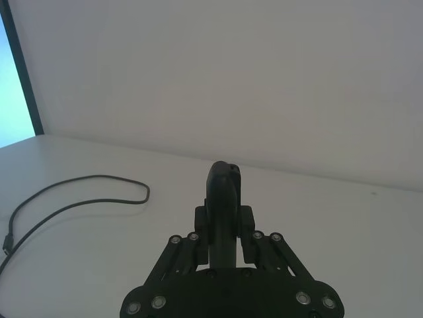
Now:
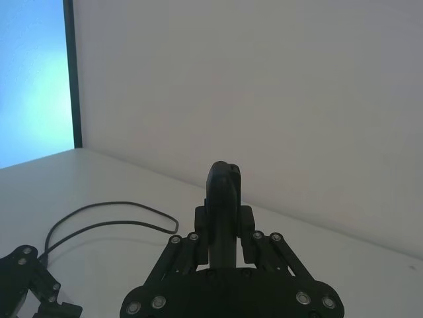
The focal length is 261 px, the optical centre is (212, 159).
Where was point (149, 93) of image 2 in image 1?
[102, 64]
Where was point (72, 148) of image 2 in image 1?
[32, 135]
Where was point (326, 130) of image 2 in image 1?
[284, 75]
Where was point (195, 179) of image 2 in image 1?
[165, 147]
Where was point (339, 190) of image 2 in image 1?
[304, 134]
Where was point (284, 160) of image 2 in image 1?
[248, 113]
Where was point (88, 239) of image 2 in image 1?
[56, 215]
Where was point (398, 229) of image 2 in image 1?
[363, 163]
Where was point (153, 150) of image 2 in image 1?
[118, 125]
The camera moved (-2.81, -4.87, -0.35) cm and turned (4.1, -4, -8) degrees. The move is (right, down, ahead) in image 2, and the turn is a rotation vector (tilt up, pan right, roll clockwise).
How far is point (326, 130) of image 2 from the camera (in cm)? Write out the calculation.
Match in image 1: (284, 75)
Lens distortion: small
Corrected for the turn = (284, 75) rotated by (-4.1, 4, 8) degrees = (312, 105)
Parallax in y = 105 − 130 = -25 px
Pixels from centre = 105 − 159 = -54 px
Depth = (focal length × move down − pixels from centre × move ahead) / parallax = (261 × (-4.87) − (-54) × (-0.35)) / (-25) = (-1271.07 − 18.9) / (-25) = -1289.97 / (-25) = 51.6 cm
